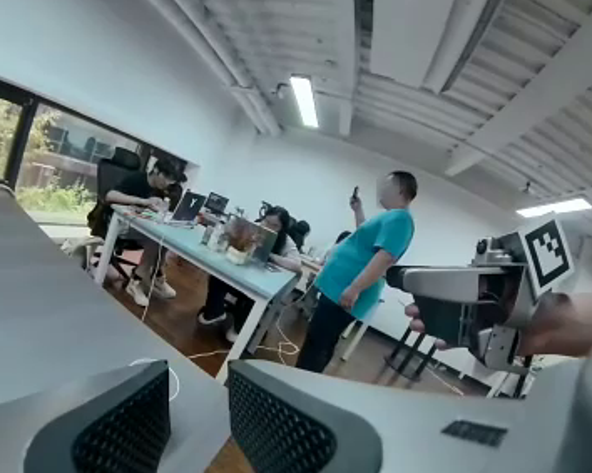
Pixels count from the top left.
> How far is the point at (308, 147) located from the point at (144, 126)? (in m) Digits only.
2.93
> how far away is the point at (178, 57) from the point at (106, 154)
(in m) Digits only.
1.53
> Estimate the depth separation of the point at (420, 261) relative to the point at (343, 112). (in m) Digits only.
0.79
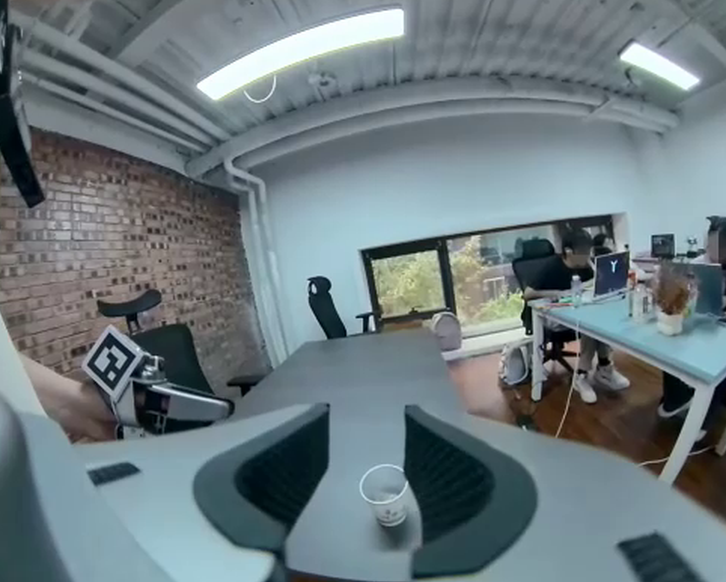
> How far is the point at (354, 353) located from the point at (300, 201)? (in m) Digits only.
1.99
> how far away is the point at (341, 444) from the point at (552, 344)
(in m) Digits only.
2.07
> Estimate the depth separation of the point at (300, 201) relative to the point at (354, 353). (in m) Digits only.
1.31
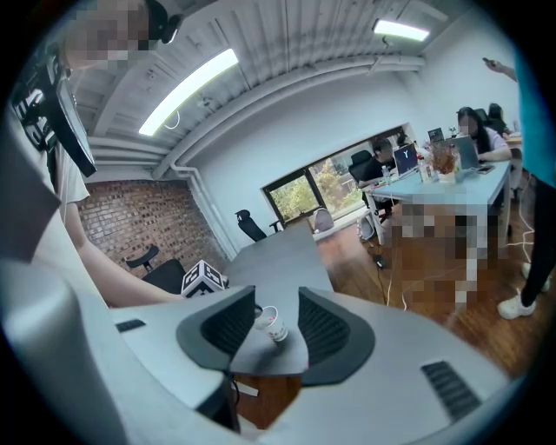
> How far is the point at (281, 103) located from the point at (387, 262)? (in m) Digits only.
2.99
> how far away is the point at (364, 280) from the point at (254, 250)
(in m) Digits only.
1.14
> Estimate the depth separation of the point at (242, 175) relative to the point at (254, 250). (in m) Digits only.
1.13
